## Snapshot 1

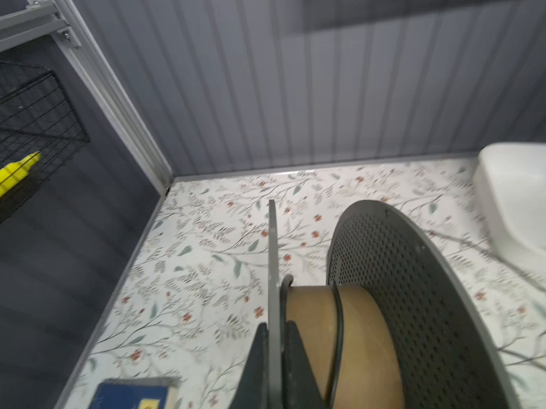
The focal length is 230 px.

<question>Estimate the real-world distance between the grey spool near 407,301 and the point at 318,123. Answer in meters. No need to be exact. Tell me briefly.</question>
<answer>Looks like 0.50 m.</answer>
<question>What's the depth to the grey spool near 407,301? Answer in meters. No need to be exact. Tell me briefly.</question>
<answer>About 0.10 m.</answer>
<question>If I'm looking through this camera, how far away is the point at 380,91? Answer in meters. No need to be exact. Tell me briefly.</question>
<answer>That's 0.49 m.</answer>
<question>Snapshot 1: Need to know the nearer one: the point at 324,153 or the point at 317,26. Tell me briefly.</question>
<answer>Looks like the point at 317,26.</answer>
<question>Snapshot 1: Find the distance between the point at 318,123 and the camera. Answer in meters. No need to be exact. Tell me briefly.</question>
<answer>0.55 m.</answer>
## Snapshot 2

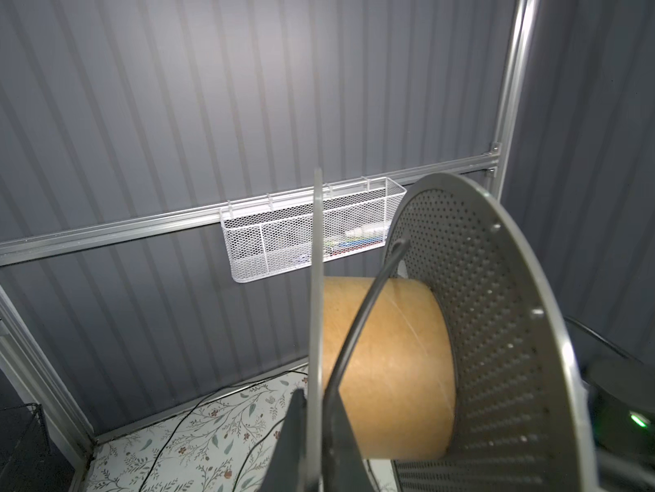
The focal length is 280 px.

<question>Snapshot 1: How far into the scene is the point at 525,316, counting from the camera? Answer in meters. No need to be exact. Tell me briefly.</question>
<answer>Somewhere near 0.32 m.</answer>
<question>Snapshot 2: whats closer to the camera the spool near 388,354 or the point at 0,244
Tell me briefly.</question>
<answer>The spool near 388,354.</answer>
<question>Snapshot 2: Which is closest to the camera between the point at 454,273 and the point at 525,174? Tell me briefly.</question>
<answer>The closer one is the point at 454,273.</answer>
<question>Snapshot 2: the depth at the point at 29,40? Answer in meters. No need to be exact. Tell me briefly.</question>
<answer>Looks like 0.39 m.</answer>
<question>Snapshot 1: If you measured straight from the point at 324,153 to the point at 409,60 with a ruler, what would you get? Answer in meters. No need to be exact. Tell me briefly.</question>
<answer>Straight line: 0.25 m.</answer>
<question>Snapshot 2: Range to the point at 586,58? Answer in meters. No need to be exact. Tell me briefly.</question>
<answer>Around 0.61 m.</answer>
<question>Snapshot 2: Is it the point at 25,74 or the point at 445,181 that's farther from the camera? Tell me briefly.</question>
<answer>The point at 25,74 lies farther out.</answer>
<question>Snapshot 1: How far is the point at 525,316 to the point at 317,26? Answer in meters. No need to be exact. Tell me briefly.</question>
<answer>Somewhere around 0.54 m.</answer>
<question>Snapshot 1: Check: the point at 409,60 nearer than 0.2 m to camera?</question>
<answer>nope</answer>
